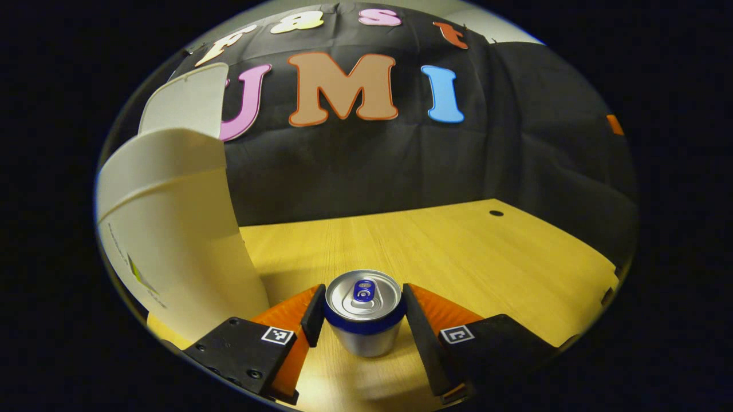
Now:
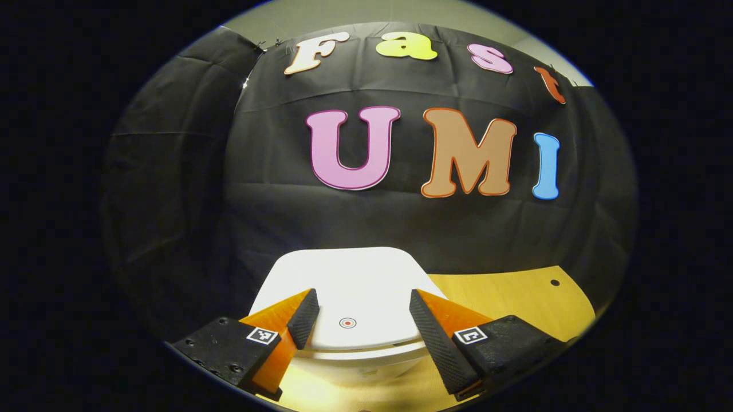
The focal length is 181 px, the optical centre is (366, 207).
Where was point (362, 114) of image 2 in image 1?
[240, 76]
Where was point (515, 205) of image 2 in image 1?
[410, 130]
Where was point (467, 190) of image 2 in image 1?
[342, 115]
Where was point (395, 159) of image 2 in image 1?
[269, 103]
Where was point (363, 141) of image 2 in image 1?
[239, 96]
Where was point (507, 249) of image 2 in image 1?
[416, 179]
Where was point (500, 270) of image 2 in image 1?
[417, 206]
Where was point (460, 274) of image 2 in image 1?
[366, 216]
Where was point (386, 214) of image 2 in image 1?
[264, 158]
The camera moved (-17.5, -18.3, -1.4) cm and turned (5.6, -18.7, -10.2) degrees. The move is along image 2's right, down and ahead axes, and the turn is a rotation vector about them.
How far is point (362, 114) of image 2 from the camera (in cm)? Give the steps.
Same point in image 1: (240, 76)
Lens distortion: too large to triangulate
Estimated depth: about 48.3 cm
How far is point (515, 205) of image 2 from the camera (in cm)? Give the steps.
Same point in image 1: (410, 130)
Lens distortion: too large to triangulate
Estimated depth: about 46.4 cm
